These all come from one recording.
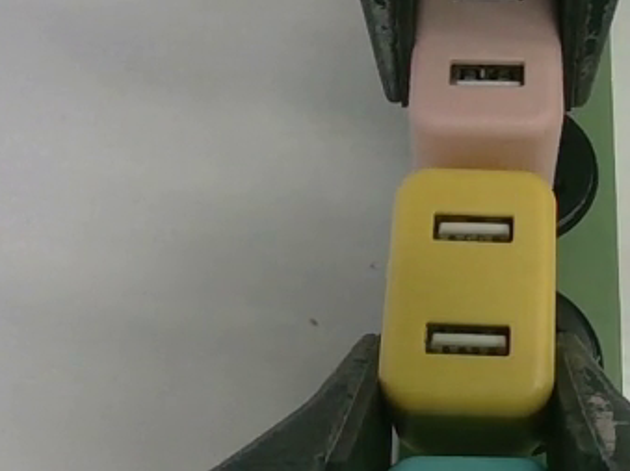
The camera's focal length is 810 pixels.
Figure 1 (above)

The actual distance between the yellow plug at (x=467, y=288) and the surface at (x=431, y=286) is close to 0.5 centimeters.
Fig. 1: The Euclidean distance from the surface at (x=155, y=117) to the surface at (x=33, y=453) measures 9.6 centimeters.
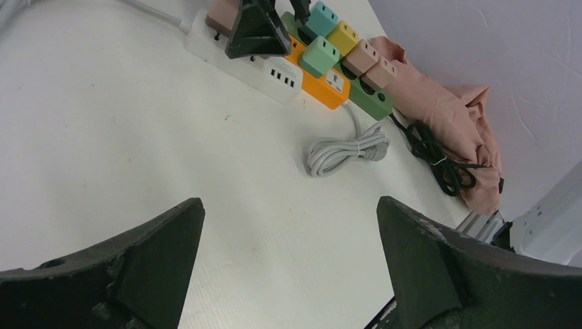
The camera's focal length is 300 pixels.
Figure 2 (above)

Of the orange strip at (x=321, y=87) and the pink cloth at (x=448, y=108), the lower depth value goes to the orange strip.
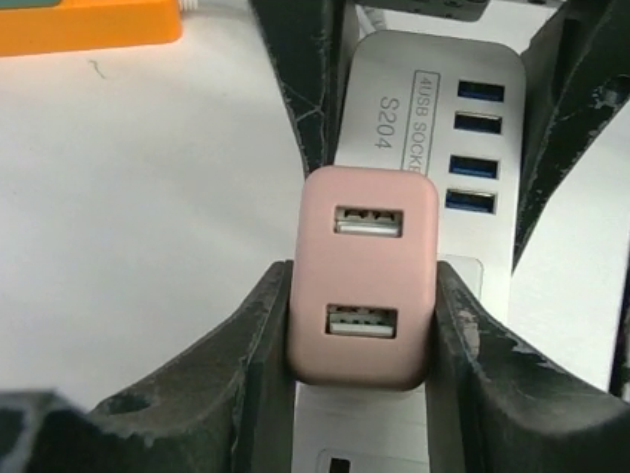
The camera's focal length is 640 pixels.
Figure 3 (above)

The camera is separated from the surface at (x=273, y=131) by 35.0 centimeters.
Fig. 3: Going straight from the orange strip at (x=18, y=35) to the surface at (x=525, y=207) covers 30.2 centimeters.
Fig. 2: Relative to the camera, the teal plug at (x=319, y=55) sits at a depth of 41.4 centimeters.
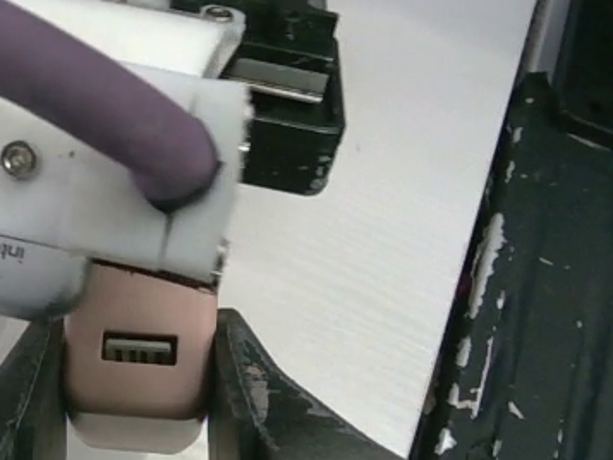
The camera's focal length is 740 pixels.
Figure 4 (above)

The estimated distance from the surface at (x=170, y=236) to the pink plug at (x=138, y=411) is 4.7 centimeters.
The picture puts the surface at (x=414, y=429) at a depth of 26.7 centimeters.
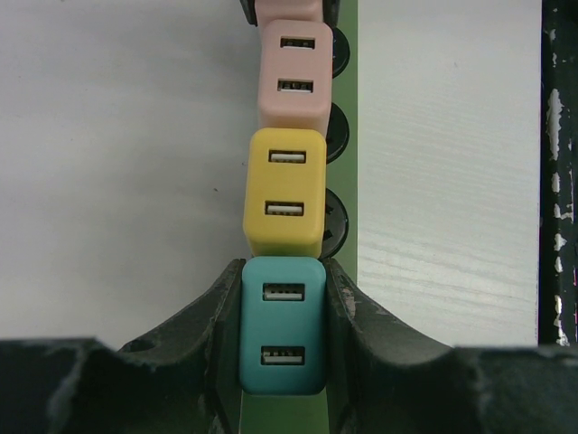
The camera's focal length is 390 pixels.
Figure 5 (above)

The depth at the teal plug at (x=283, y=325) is 11.1 centimeters.
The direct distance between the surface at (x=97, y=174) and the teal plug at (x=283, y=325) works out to 15.0 centimeters.
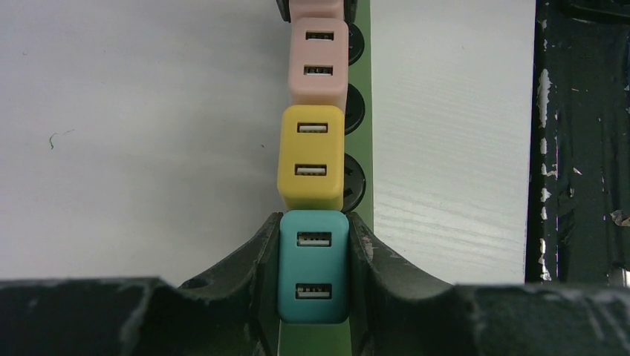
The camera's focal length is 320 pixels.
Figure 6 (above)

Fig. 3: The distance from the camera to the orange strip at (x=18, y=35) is 35.3 centimeters.
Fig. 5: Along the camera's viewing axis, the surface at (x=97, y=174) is 20.9 centimeters out.
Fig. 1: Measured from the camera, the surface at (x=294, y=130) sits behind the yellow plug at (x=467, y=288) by 11.5 centimeters.
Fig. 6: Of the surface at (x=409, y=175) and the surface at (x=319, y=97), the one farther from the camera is the surface at (x=409, y=175).
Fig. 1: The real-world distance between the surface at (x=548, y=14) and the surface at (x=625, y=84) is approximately 9.7 centimeters.
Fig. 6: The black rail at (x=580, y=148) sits 21.0 centimeters from the camera.
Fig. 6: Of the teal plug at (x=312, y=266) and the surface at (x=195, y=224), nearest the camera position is the teal plug at (x=312, y=266).
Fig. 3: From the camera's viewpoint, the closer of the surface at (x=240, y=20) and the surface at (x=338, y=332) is the surface at (x=338, y=332).
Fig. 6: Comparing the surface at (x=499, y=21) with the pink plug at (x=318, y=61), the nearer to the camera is the pink plug at (x=318, y=61).
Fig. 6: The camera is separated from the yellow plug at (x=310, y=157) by 12.4 centimeters.
